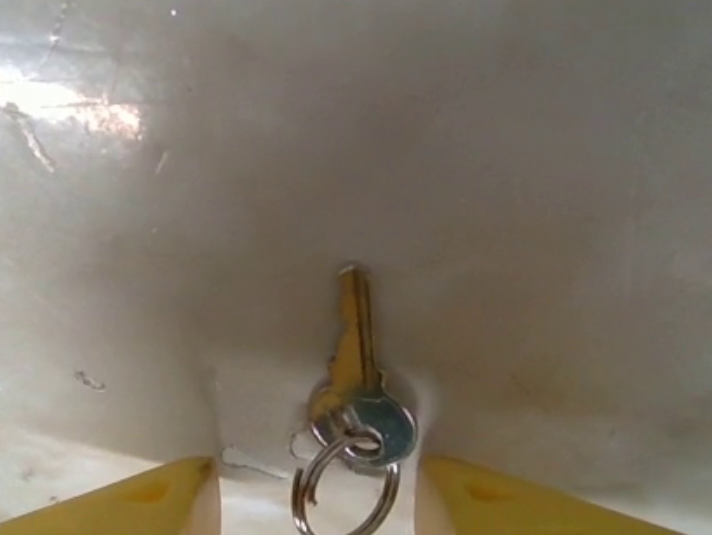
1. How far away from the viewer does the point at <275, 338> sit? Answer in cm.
roughly 8.3 cm
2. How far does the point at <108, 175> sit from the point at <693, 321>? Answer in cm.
roughly 6.6 cm
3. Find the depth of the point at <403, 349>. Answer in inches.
roughly 3.3 in
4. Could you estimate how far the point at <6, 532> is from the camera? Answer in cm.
roughly 6.9 cm
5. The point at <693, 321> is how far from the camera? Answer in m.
roughly 0.078 m
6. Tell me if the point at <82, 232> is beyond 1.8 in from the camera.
yes
